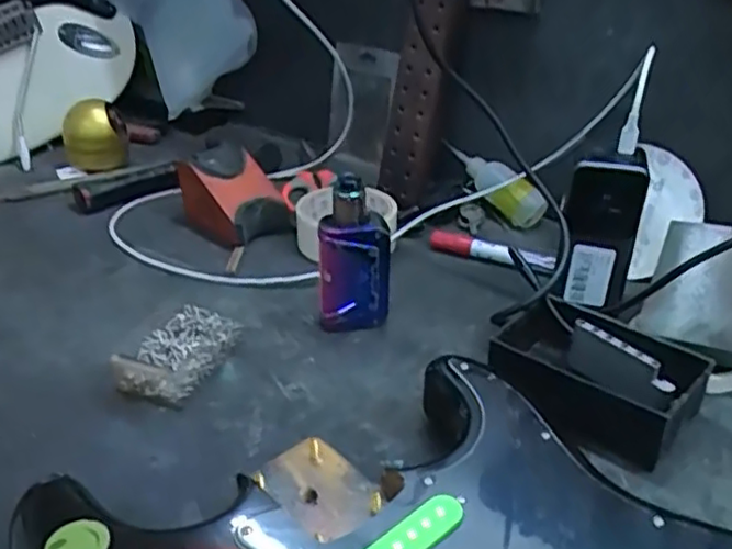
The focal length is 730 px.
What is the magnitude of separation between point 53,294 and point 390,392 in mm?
299

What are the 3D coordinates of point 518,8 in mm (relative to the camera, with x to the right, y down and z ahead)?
(140, -245, 671)

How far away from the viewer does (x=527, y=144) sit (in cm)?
69.8

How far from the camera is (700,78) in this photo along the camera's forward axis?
605 mm

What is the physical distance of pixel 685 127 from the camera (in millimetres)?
624

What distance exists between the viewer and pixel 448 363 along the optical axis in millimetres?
457

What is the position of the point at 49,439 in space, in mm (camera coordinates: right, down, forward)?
(-199, 104, 460)

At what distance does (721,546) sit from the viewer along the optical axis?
0.339 metres

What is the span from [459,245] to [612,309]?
166mm

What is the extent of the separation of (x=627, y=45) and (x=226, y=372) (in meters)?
0.434

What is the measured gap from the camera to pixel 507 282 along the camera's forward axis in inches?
24.89

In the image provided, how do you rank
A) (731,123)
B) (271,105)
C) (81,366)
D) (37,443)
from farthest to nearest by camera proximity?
1. (271,105)
2. (731,123)
3. (81,366)
4. (37,443)

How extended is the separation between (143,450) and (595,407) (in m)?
0.284

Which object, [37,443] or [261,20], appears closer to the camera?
[37,443]

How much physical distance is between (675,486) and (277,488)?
0.778 feet

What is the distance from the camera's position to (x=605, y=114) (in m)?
0.654

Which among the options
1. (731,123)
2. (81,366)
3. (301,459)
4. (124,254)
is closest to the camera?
(301,459)

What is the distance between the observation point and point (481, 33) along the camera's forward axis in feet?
2.274

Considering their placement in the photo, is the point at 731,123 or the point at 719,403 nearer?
the point at 719,403

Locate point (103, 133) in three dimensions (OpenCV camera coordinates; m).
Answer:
(-0.279, -0.150, 0.776)

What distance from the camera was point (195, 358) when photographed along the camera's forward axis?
51.4cm

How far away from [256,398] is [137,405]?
7.9 centimetres

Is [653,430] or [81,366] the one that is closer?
[653,430]
